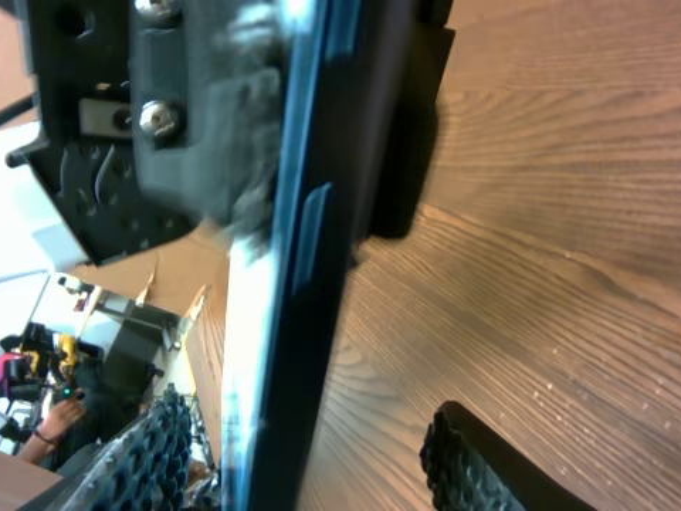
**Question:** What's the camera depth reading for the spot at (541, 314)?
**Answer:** ~31.8 centimetres.

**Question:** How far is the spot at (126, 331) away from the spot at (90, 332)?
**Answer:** ~27.3 centimetres.

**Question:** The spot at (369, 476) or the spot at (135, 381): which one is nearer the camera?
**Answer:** The spot at (369, 476).

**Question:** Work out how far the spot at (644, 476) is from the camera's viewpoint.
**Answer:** ~23.8 centimetres.

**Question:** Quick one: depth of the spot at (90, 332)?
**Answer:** ~355.9 centimetres.

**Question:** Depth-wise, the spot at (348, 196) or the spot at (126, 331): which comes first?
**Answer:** The spot at (348, 196).

